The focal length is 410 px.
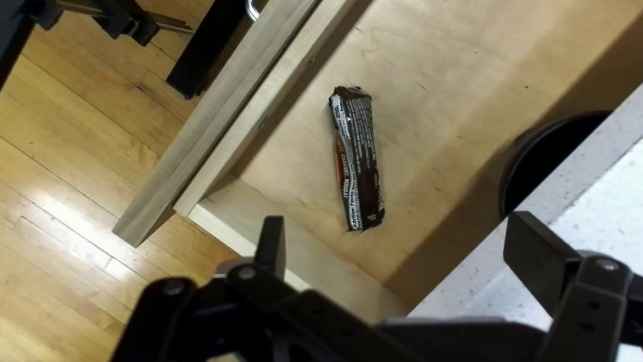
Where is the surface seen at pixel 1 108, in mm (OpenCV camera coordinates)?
(-845, -191, 1087)

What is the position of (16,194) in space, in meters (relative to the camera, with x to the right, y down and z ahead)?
(-0.860, 0.038, 1.155)

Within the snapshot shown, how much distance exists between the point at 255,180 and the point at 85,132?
92.7 cm

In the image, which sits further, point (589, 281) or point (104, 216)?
point (104, 216)

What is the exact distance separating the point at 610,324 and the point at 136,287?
1.317 meters

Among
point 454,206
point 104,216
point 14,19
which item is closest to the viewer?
point 14,19

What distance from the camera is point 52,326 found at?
127.3 cm

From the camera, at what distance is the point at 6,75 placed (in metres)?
0.280

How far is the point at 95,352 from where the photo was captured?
1293mm

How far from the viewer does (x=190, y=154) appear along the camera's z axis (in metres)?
0.258

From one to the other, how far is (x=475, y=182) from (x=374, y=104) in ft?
0.364

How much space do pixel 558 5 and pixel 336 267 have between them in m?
0.272

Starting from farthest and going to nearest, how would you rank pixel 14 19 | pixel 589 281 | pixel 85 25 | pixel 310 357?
pixel 85 25 > pixel 14 19 > pixel 589 281 > pixel 310 357

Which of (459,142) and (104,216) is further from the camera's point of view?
(104,216)

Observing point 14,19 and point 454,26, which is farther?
point 454,26

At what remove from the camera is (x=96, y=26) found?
102.0 cm

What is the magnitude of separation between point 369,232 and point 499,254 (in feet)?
0.515

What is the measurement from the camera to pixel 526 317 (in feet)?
0.736

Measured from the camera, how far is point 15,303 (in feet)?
4.115

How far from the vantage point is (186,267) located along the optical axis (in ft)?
3.893

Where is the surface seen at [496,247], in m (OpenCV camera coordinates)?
(0.100, 0.038, 0.238)

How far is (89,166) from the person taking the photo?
3.679 ft

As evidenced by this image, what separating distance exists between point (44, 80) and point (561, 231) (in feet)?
4.018
